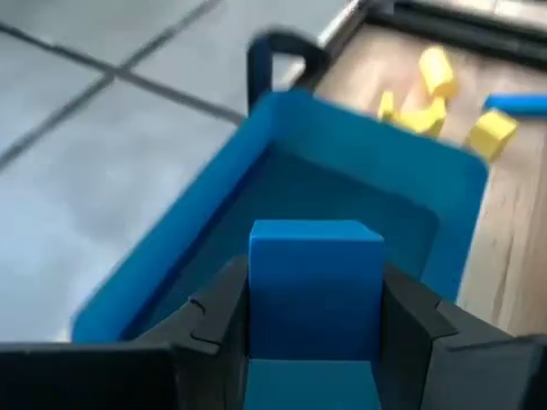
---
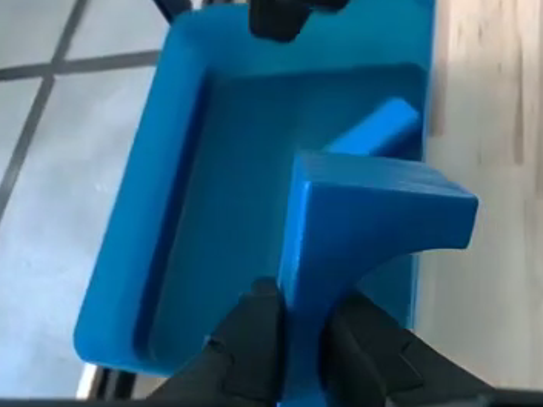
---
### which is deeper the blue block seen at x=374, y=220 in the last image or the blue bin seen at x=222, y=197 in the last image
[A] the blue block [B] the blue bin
[B]

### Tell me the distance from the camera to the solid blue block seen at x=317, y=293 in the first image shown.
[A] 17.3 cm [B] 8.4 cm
[B]

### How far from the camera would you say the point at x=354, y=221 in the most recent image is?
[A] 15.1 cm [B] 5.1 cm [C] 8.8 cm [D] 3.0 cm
[C]

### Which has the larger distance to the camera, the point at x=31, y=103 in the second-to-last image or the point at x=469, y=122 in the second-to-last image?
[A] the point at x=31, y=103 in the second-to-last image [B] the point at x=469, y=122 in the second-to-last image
[A]

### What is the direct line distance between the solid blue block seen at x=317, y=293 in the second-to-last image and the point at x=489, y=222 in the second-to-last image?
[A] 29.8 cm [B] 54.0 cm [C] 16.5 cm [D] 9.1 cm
[A]

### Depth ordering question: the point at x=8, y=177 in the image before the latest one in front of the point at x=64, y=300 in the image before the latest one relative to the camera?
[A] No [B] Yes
[A]

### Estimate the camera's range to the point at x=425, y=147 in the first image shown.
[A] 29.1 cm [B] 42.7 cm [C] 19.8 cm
[A]

